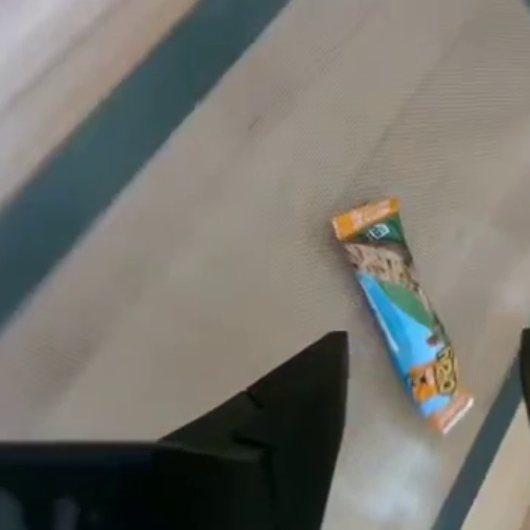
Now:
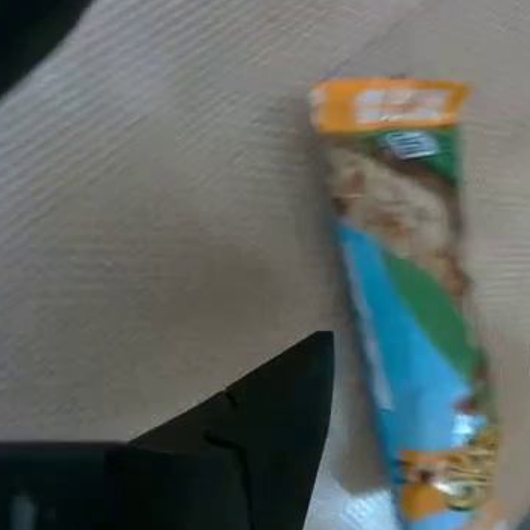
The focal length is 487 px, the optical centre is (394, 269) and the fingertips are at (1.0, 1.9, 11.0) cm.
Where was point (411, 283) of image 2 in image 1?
[393, 291]
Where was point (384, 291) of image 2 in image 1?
[381, 297]
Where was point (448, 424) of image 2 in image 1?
[426, 351]
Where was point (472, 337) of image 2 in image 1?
[427, 307]
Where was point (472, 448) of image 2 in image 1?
[440, 360]
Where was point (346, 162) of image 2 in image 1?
[353, 248]
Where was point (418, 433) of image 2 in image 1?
[414, 359]
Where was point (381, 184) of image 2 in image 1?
[370, 253]
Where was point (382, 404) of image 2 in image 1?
[393, 349]
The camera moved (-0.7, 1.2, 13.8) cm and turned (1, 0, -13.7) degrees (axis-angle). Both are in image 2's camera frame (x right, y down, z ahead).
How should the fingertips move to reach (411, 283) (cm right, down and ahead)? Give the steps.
Match in image 1: (393, 291)
Lens distortion: small
Corrected for the turn = (393, 291) rotated by (-1, 0, 13.7) degrees = (387, 299)
Shift in x = 387 - 411 = -24 px
Pixels from centre = 387 - 394 = -7 px
Depth = (focal length * move right - pixels from centre * move ahead) / shift = (487 * (-0.7) - (-7) * 13.8) / (-24) = (-340.9 - (-96.6)) / (-24) = -244.3 / (-24) = 10.2 cm
Right of the camera = (x - centre x) * depth / focal length = (411 - 394) * 10.2 / 487 = 0.4 cm
Down from the camera = (y - centre y) * depth / focal length = (283 - 269) * 10.2 / 487 = 0.3 cm
From the fingertips = (right, down, depth) - fingertips = (0.4, 0.3, 10.2) - (1.0, 1.9, 11.0) = (-0.6, -1.6, -0.8) cm
Between the fingers? maybe
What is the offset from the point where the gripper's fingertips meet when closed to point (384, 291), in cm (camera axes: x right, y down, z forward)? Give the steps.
Match in image 1: (381, 297)
Lens distortion: small
Corrected for the turn = (381, 297) rotated by (-1, 0, 13.7) degrees = (374, 302)
Shift in y = 302 - 291 = 11 px
Pixels from centre = 302 - 269 = 33 px
Depth = (focal length * move down - pixels from centre * move ahead) / shift = (487 * 1.2 - 33 * 13.8) / 11 = (584.4 - 455.4) / 11 = 129 / 11 = 11.7 cm
Right of the camera = (x - centre x) * depth / focal length = (384 - 394) * 11.7 / 487 = -0.2 cm
Down from the camera = (y - centre y) * depth / focal length = (291 - 269) * 11.7 / 487 = 0.5 cm
From the fingertips = (right, down, depth) - fingertips = (-0.2, 0.5, 11.7) - (1.0, 1.9, 11.0) = (-1.2, -1.4, 0.7) cm
Between the fingers? maybe
